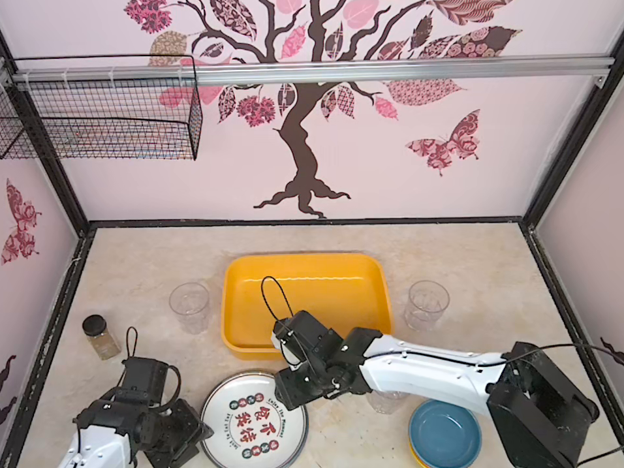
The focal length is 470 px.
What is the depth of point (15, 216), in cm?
99.3
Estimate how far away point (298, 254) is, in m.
1.19
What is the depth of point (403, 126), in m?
1.08
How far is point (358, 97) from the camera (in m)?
1.02
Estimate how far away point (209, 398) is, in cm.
89.2
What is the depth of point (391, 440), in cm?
88.2
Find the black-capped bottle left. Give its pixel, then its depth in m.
(104, 344), 0.940 m
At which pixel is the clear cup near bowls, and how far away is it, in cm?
(386, 403), 89.8 cm
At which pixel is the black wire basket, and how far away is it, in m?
(160, 120), 0.817 m
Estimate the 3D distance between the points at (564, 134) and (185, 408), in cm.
101.7
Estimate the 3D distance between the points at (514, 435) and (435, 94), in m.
0.77
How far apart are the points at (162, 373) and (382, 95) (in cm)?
72.8
